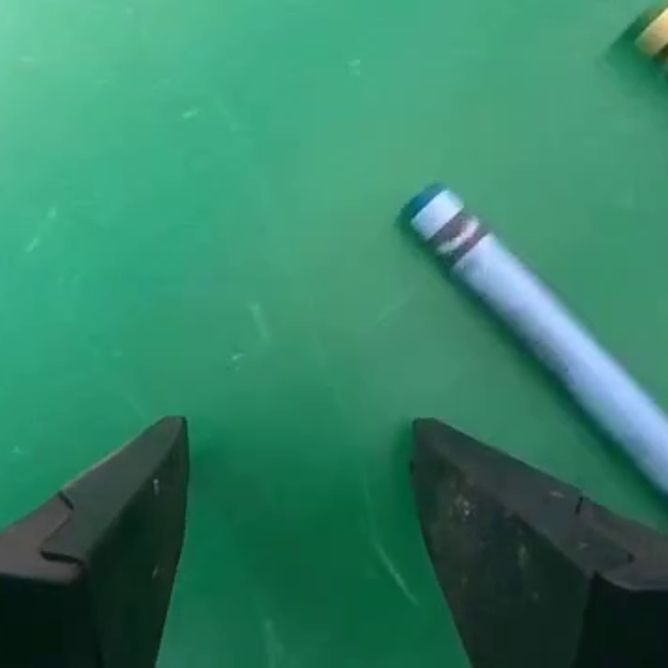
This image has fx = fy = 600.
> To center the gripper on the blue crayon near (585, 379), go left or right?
Right
